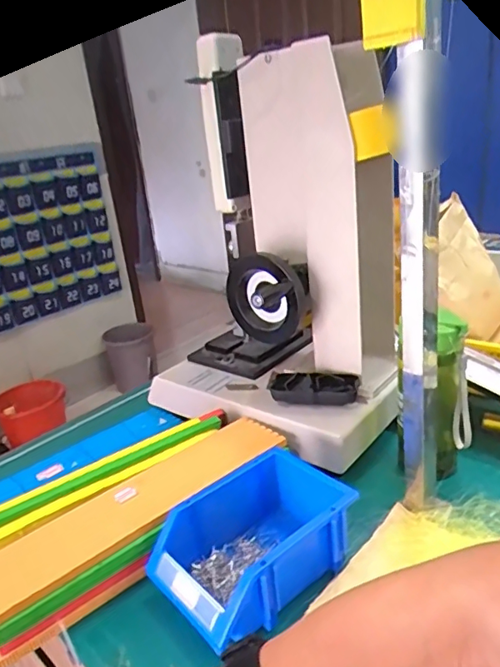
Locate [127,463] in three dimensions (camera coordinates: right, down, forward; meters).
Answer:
(-0.151, 0.160, 0.649)

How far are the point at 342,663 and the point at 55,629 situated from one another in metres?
0.391

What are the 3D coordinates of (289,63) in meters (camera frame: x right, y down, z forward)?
(0.046, -0.313, 0.613)

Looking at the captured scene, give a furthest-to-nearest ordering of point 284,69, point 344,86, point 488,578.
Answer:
point 344,86
point 284,69
point 488,578

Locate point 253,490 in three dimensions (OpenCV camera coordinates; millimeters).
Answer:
(4, 175, 586)

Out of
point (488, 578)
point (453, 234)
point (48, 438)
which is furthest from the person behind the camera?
point (48, 438)

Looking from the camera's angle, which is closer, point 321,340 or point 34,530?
point 34,530

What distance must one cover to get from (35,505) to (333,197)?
49.3cm

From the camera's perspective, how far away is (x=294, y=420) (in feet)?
2.268

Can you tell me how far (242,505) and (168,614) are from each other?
128 mm

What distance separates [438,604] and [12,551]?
0.471 m

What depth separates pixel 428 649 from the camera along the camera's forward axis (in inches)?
7.89

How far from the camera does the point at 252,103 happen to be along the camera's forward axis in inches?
27.43

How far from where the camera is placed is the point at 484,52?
1.248m

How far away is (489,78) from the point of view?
4.157 ft

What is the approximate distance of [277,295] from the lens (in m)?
0.652

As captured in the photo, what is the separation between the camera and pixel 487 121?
4.454 ft

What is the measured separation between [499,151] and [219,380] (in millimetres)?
1090

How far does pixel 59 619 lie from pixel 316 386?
39.0cm

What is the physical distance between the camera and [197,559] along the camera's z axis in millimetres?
556

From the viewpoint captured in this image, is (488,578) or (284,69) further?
(284,69)

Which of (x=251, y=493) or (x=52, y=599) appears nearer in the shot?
(x=52, y=599)

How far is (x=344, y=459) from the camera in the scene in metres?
0.636
